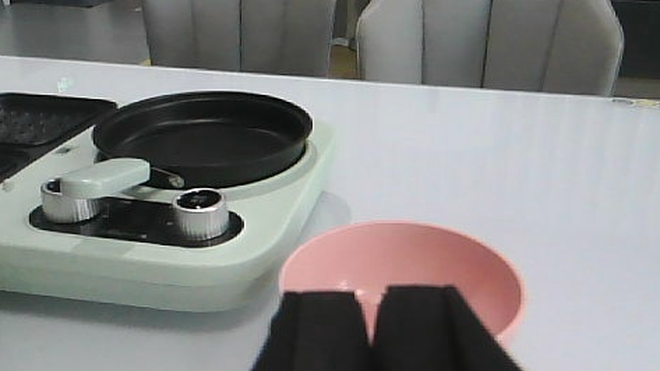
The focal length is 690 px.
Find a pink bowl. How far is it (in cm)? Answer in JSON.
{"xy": [363, 258], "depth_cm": 42.4}
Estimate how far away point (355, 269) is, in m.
0.421
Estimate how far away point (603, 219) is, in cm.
57.2
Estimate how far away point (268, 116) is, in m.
0.586
